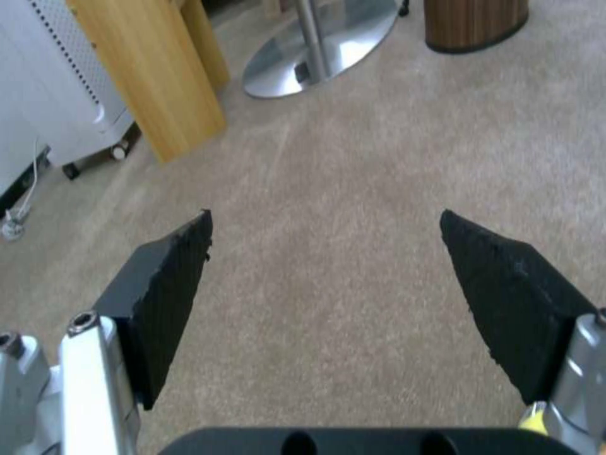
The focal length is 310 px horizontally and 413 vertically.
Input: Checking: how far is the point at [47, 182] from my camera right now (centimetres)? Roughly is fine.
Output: Close to 127 cm.
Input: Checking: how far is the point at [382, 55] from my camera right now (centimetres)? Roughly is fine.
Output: Close to 86 cm.
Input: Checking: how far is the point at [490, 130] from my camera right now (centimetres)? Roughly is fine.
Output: Close to 55 cm.
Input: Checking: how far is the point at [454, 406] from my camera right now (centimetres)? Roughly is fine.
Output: Close to 33 cm.
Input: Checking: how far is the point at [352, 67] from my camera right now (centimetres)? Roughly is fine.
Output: Close to 88 cm.
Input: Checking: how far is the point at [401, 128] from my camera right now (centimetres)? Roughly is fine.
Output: Close to 64 cm.
